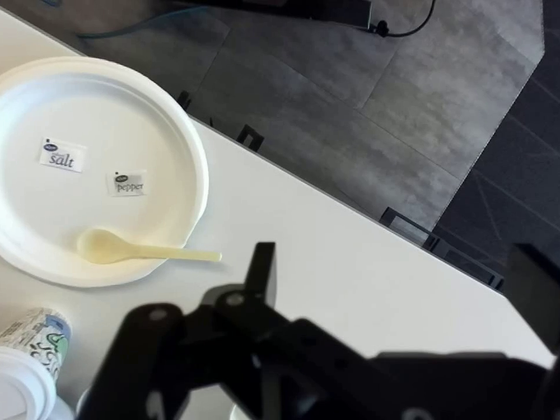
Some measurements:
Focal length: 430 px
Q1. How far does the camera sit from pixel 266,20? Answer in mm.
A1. 1235 millimetres, roughly.

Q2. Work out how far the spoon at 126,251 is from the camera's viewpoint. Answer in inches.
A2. Roughly 18.6 inches from the viewpoint.

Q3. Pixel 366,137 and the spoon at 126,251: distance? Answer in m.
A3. approx 1.039 metres

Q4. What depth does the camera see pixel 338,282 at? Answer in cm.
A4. Maybe 52.0 centimetres.

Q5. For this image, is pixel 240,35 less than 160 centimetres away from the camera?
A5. Yes.

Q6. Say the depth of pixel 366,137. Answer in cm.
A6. Its depth is about 137.0 centimetres.

